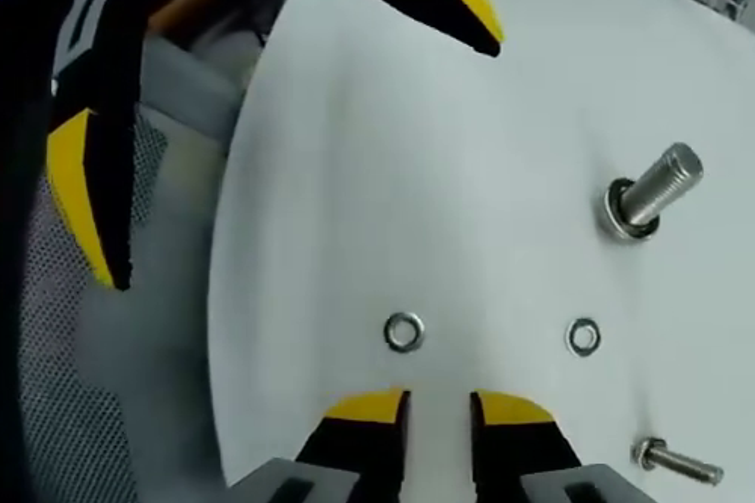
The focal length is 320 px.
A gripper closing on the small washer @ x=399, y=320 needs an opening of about 1.9 cm.
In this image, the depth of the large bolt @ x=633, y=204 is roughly 12.9 cm.
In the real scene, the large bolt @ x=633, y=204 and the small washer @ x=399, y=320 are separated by 12.6 cm, point to point.
